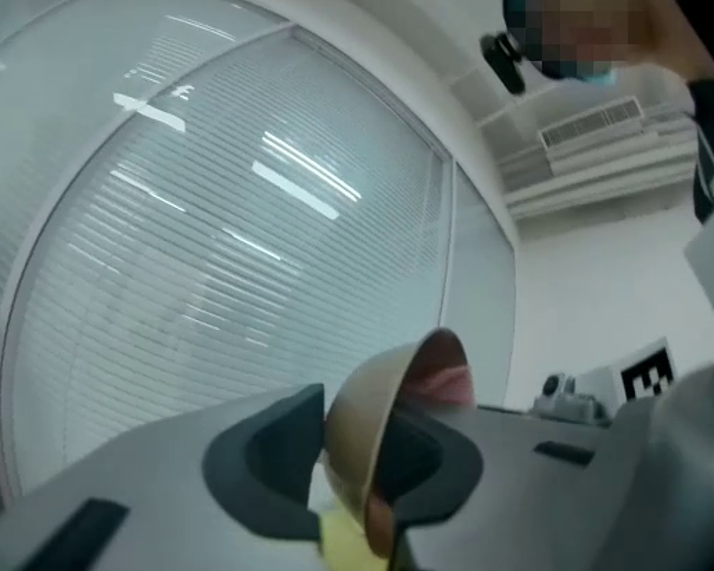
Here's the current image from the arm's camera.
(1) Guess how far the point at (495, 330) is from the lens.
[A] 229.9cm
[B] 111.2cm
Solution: B
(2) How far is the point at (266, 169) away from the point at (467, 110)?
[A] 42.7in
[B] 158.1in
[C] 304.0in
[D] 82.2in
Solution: D
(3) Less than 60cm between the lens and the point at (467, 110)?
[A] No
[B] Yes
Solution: A
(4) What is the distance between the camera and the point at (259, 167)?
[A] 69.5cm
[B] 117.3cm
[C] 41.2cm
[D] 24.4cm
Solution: C
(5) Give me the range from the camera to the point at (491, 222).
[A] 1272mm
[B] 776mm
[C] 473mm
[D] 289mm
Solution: A
